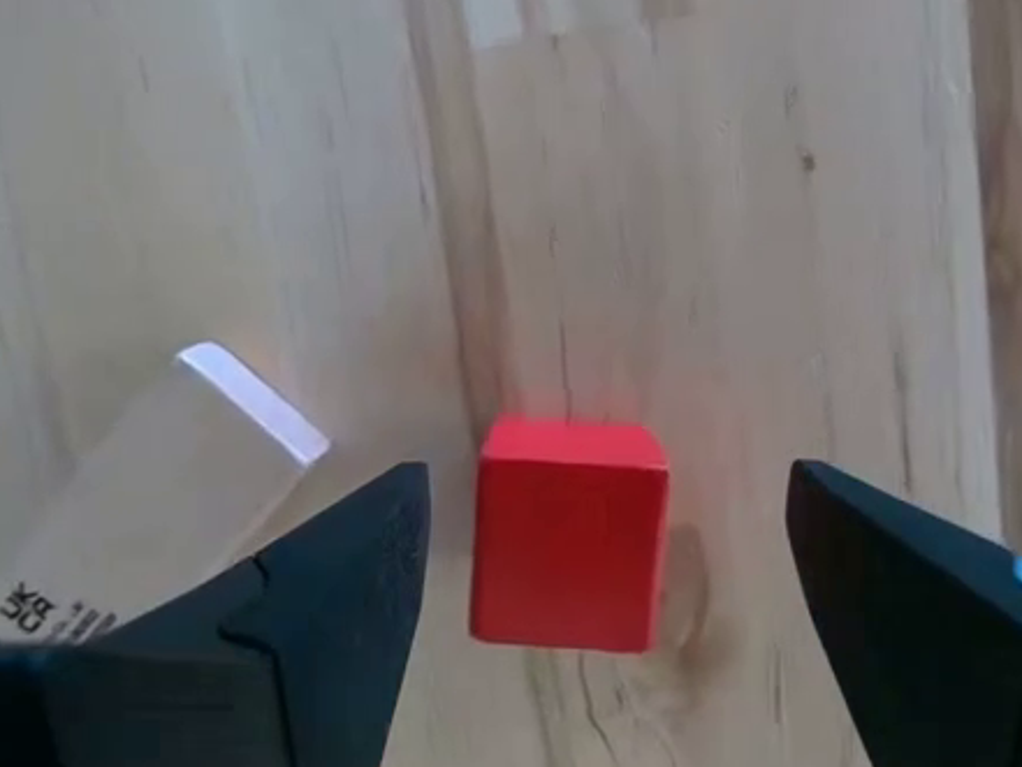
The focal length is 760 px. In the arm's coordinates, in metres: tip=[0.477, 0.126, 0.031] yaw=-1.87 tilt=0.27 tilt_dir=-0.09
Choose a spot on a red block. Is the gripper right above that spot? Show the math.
Red block: pixel (573, 478)
Going straight down, the gripper lands at: (615, 482)
Gap right in the picture ≈ -0.006 m
Gap up in the picture ≈ 0.000 m
Picture right, in the arm's axes = (cos(yaw), sin(yaw)) = (cos(-1.87), sin(-1.87)) = (-0.295, -0.956)
Picture up, in the arm's axes = (-sin(yaw), cos(yaw)) = (0.956, -0.295)
Move = gap right × picture right + gap up × picture up = -0.006 × (-0.295, -0.956) + 0.000 × (0.956, -0.295) = (0.002, 0.006) m
Target = tip + move = (0.477, 0.126) + (0.002, 0.006) = (0.479, 0.132) m
Length of the move = √(0.002² + 0.006²) = 0.006 m
Lined up (within 0.02 m)? 0.006 < 0.02, so yes
